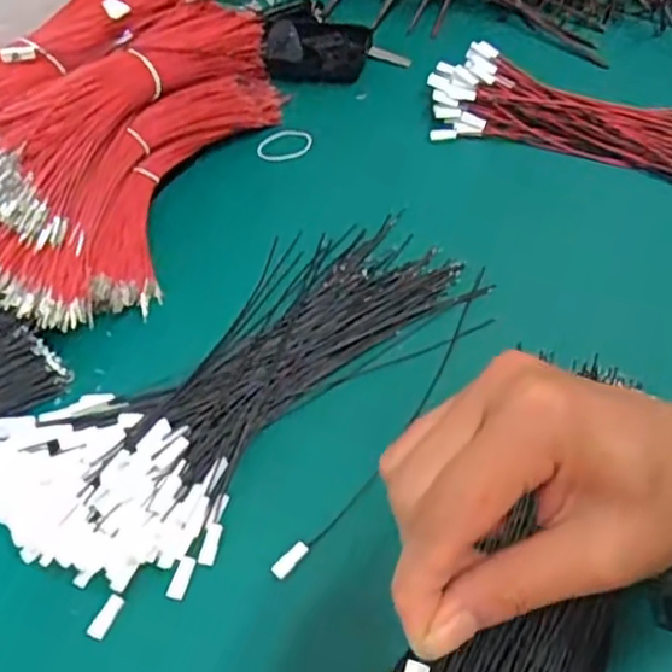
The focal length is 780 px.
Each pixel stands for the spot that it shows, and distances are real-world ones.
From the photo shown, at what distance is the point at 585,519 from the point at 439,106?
1.354ft

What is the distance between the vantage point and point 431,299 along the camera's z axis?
491mm

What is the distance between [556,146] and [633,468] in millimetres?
386

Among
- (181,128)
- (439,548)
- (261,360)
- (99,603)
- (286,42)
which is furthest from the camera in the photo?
(286,42)

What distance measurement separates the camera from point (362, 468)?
436 mm

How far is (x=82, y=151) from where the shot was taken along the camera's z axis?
0.478 m

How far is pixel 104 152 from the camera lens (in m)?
0.492

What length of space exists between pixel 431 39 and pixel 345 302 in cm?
30.6

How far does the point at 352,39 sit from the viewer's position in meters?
0.631

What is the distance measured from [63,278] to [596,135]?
37.8 cm

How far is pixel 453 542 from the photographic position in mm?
228

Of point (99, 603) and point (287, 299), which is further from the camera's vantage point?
point (287, 299)

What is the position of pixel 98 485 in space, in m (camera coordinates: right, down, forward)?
(-0.118, 0.074, 0.418)

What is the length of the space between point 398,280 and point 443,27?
0.979 ft

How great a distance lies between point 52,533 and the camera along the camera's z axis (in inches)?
16.41

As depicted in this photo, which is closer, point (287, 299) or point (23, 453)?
point (23, 453)

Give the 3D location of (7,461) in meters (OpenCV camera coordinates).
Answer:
(-0.170, 0.064, 0.437)

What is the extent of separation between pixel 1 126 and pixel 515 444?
36.4 cm

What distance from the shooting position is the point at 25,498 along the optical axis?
427 millimetres

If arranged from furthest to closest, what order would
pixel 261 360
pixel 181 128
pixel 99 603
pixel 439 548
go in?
pixel 181 128 > pixel 261 360 > pixel 99 603 > pixel 439 548

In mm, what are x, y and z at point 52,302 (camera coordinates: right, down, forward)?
(-163, -21, 474)

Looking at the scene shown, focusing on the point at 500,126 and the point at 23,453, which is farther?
the point at 500,126

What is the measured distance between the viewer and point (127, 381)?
19.61 inches
